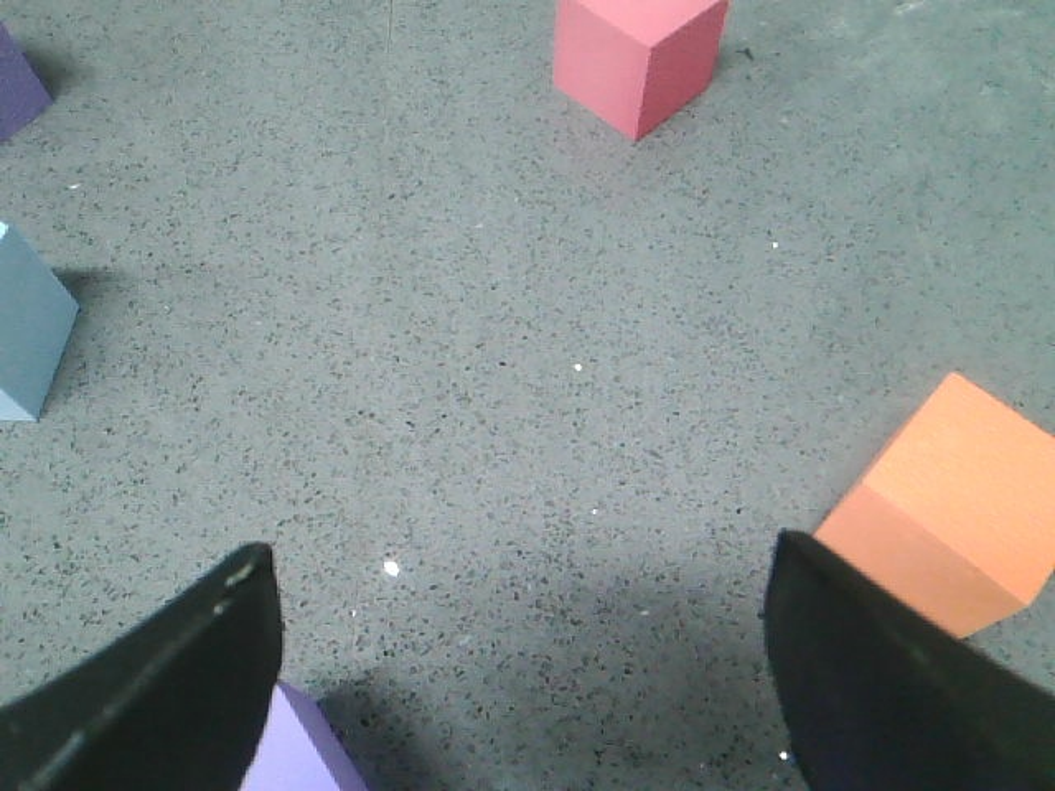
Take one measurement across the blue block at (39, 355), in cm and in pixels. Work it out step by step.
True size ≈ 6.7 cm
Endpoints: (39, 259), (39, 416)
Size in pixels = 416 - 259 = 157 px
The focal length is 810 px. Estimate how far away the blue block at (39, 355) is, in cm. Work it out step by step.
Distance = focal length × true size / size in pixels = 810 × 6.7 / 157 = 34.6 cm
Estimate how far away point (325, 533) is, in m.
0.327
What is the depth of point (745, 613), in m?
0.312
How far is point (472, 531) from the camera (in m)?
0.327
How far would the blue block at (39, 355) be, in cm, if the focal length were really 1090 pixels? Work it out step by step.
Distance = focal length × true size / size in pixels = 1090 × 6.7 / 157 = 46.5 cm
